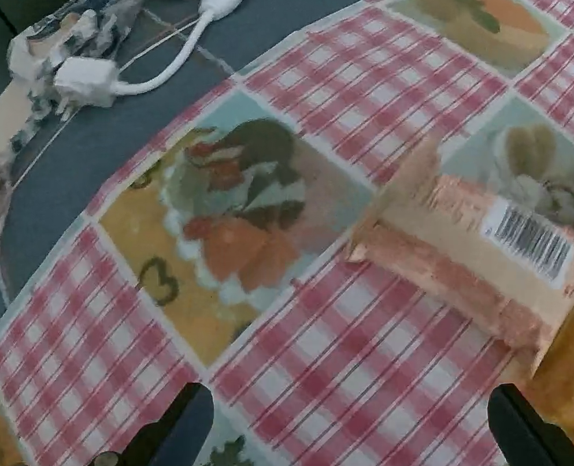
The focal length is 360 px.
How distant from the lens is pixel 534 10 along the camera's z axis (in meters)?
0.223

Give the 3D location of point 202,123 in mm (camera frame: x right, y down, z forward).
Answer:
(-55, -70, 215)

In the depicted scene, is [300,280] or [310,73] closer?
[300,280]

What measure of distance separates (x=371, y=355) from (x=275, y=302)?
52mm

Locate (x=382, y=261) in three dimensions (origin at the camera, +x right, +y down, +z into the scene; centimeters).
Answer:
(4.6, 1.3, 16.6)

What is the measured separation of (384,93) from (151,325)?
0.190m

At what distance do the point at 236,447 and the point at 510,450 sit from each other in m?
0.120

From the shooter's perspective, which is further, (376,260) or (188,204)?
(188,204)

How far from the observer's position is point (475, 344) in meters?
0.144

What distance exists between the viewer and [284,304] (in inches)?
6.52

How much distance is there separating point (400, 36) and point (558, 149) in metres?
0.137

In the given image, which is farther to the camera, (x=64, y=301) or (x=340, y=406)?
(x=64, y=301)

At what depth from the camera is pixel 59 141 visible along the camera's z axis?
0.240 meters

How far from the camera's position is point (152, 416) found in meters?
0.152

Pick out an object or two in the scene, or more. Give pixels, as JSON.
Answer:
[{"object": "barcode", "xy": [531, 241]}]

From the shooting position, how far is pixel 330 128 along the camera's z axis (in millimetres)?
200

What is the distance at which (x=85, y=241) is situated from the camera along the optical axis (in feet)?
0.650

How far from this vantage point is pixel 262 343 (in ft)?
0.525
